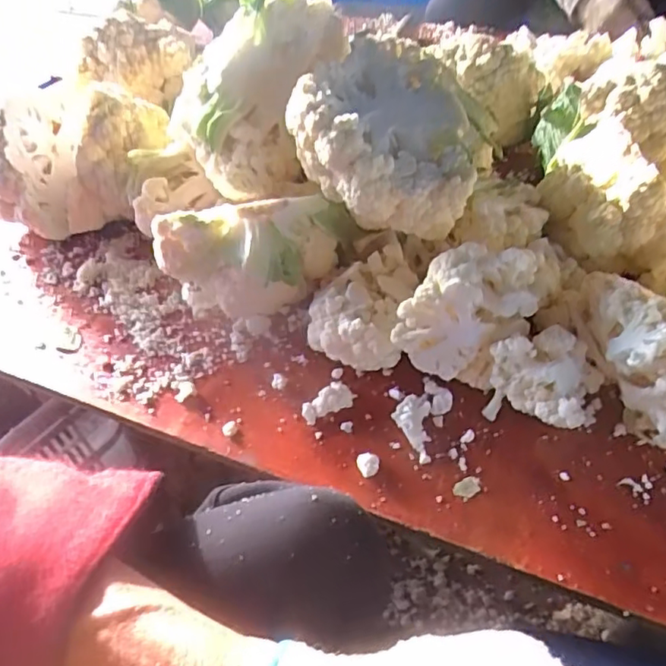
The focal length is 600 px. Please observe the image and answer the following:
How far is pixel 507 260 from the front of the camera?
0.40 metres

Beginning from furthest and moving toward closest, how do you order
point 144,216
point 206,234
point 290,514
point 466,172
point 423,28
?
point 423,28 > point 144,216 > point 206,234 > point 466,172 > point 290,514

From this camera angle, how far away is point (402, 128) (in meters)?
0.43

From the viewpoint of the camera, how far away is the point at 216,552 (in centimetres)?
26.9

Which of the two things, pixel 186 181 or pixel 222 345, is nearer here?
pixel 222 345

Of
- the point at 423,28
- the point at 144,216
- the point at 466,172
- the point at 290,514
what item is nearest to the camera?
the point at 290,514

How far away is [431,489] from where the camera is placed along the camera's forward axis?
0.39 m

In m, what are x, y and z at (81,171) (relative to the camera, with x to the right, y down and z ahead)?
(-0.233, -0.150, 0.553)

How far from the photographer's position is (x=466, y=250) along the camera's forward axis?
1.318ft

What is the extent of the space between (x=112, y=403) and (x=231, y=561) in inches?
9.01

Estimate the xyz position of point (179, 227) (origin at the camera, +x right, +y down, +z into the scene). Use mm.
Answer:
(-117, -80, 454)

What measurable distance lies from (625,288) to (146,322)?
368mm

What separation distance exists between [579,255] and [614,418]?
0.457 ft

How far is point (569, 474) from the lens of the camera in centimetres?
38.9

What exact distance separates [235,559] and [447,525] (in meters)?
0.15

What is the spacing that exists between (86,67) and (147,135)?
0.640 feet

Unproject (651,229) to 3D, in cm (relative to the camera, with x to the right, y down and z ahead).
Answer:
(23.5, -7.6, 44.0)

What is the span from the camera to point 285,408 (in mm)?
437

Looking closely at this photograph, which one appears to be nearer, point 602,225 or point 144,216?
point 602,225

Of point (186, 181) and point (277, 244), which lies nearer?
point (277, 244)

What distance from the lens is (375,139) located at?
43.2 centimetres

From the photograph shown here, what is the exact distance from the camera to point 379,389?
17.45 inches

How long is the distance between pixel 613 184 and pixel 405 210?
0.16 meters
